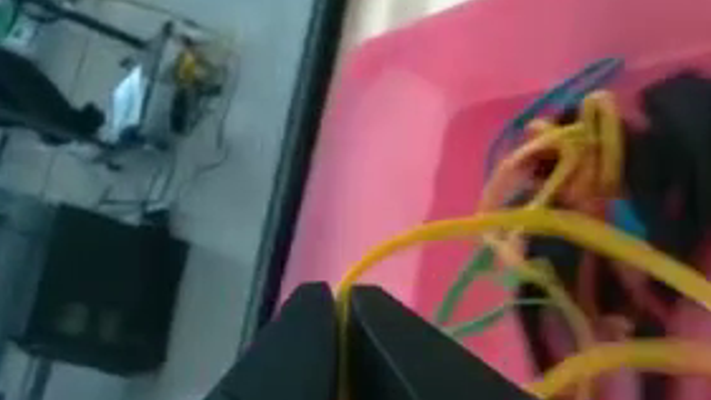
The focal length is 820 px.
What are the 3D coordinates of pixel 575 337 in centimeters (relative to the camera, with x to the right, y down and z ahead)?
(8.2, 5.2, 32.1)

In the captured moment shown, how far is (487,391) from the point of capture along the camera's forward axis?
7.7cm

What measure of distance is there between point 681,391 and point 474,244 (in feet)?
0.413

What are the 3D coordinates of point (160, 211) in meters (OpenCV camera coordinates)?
(-0.750, 0.044, 3.086)

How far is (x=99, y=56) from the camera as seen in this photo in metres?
4.182

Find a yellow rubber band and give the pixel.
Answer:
(562, 244)

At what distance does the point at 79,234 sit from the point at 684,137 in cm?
258.2

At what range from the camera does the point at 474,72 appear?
0.393 meters

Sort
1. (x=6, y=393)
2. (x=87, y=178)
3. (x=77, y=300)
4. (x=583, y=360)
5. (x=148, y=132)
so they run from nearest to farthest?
(x=583, y=360), (x=77, y=300), (x=6, y=393), (x=148, y=132), (x=87, y=178)

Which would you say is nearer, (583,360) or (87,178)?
(583,360)

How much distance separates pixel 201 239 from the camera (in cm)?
277.8

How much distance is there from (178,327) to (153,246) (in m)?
0.292

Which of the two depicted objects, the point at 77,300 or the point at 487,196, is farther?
the point at 77,300

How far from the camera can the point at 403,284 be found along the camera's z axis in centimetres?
42.2

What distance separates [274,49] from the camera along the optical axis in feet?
9.056

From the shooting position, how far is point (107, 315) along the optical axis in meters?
2.659

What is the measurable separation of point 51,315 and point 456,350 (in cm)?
269.5

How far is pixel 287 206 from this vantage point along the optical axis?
1.737ft
